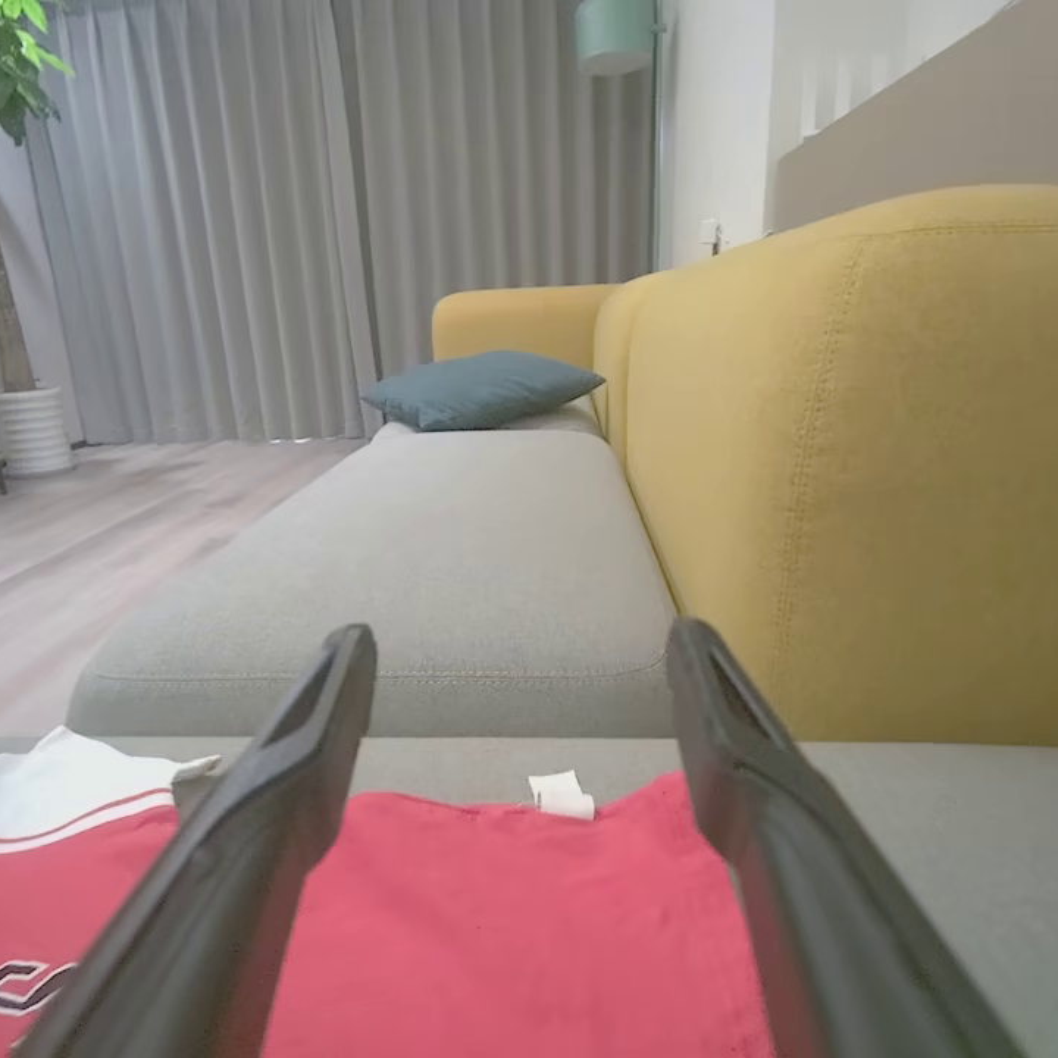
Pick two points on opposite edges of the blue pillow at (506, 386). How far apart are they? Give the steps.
Real span ≈ 50.5 cm
Edges: (382, 411), (587, 371)
Apparent span = √((587 − 382)² + (411 − 371)²) = 209 px
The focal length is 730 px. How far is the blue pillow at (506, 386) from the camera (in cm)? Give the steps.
Depth = focal length × real span ÷ apparent span = 730 × 50.5 ÷ 209 = 176.4 cm
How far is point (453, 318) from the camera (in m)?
2.80
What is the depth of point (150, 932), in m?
0.06
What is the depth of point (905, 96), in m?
0.95
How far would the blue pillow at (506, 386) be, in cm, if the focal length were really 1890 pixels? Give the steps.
Depth = focal length × real span ÷ apparent span = 1890 × 50.5 ÷ 209 = 456.7 cm
